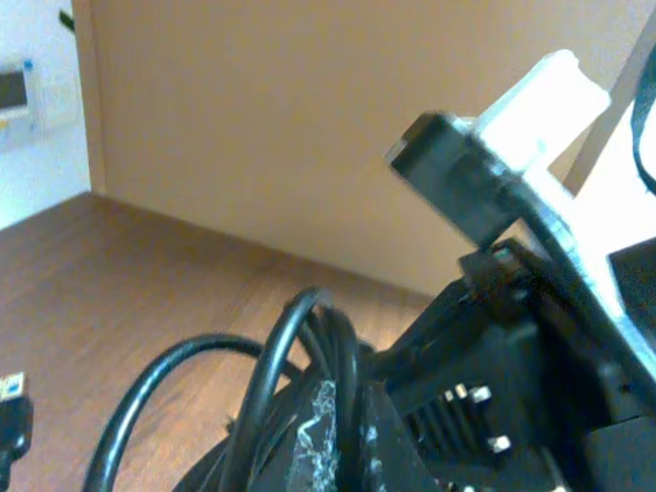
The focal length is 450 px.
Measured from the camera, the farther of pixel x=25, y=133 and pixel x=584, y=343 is pixel x=25, y=133.
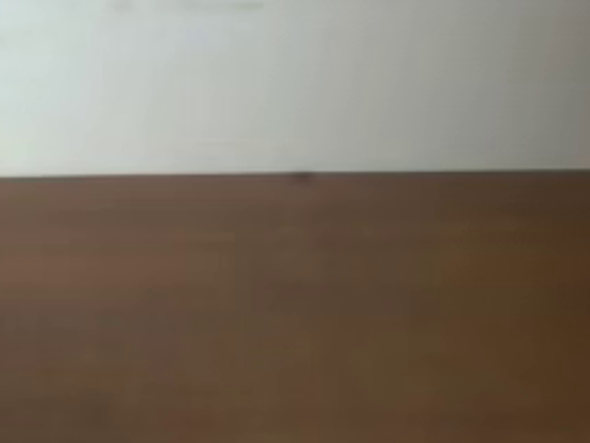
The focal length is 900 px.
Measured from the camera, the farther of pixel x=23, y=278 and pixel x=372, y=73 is pixel x=372, y=73.
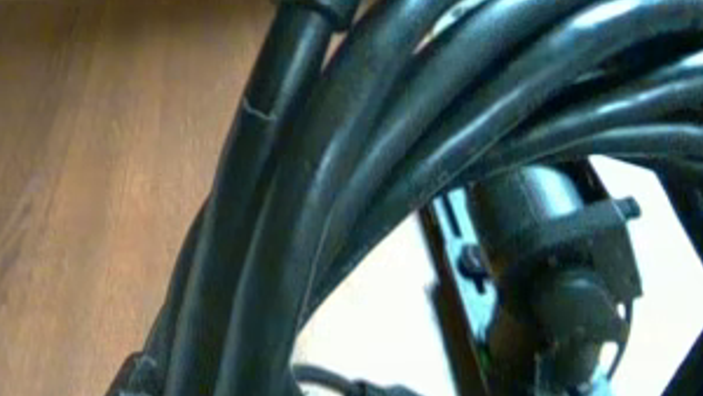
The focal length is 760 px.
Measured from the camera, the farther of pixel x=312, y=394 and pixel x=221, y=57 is pixel x=221, y=57.
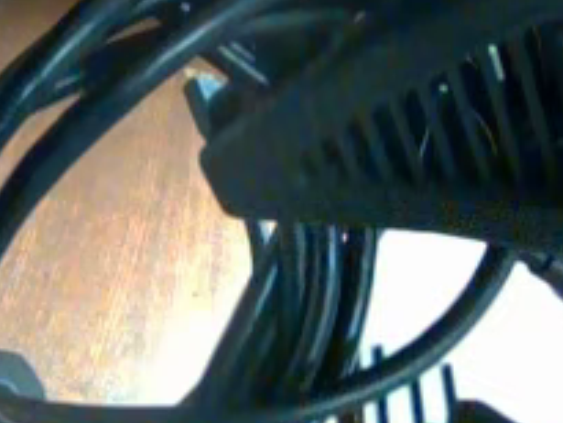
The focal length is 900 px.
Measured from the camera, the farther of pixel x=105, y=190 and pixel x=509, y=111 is pixel x=105, y=190.
